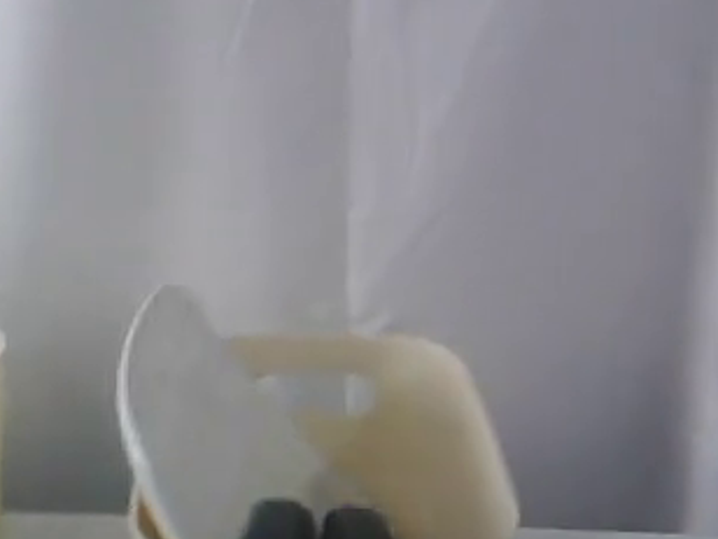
Question: For this image, determine the depth of the spot at pixel 448,278. Report lengths in cm.
Answer: 77.6

Question: what is distance between the spot at pixel 448,278 and the square bin near 423,439
Report lengths in cm.
Answer: 12.4

Question: Please tell me the depth of the spot at pixel 52,50 as seen from the camera. Report lengths in cm.
Answer: 73.4

